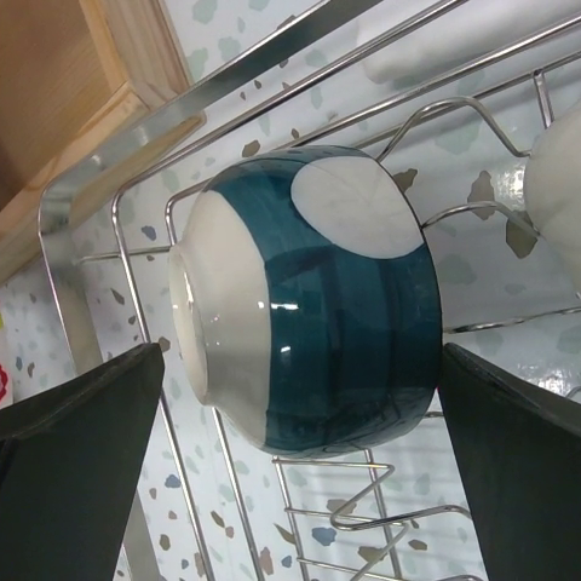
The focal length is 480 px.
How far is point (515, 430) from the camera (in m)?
0.093
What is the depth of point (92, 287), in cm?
38.0
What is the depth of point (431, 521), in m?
0.249
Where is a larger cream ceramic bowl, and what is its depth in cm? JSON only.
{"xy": [306, 297], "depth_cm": 12.4}
